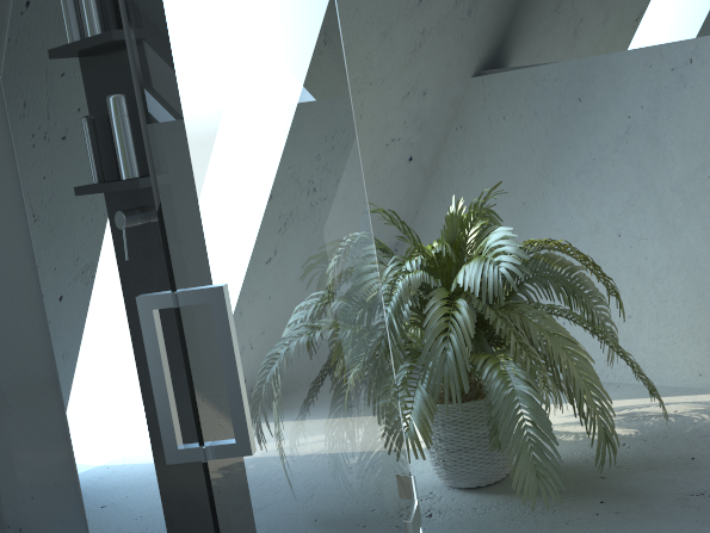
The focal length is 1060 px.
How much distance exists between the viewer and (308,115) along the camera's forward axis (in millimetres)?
1483

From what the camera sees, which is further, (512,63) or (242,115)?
(512,63)

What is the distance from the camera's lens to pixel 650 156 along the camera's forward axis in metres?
3.70

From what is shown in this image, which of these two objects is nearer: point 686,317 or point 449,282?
point 449,282

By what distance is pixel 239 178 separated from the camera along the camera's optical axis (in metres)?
1.11

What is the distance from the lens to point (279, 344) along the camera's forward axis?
1.18 metres

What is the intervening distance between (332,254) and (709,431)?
2.18 m

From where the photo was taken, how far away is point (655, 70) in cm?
362

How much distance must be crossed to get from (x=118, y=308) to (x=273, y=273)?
4.62 feet

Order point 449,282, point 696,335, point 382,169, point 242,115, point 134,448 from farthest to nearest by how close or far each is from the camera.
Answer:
point 382,169
point 696,335
point 449,282
point 134,448
point 242,115

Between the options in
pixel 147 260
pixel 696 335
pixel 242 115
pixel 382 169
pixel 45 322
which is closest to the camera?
pixel 242 115

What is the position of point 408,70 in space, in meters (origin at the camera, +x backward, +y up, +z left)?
(-3.87, 0.72, -0.20)

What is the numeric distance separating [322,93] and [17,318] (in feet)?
4.72

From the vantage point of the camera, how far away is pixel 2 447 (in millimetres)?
2694

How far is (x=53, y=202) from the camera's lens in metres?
2.63

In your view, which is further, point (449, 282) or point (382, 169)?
point (382, 169)

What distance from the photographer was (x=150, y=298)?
911 mm

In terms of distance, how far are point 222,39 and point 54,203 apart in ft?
5.35

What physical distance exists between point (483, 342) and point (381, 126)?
1259mm

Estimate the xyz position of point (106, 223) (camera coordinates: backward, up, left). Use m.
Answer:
(-2.48, 0.10, 0.58)

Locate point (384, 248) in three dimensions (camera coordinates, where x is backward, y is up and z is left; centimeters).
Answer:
(-310, 5, -9)

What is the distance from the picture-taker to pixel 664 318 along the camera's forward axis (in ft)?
12.5

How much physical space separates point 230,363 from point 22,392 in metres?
1.98
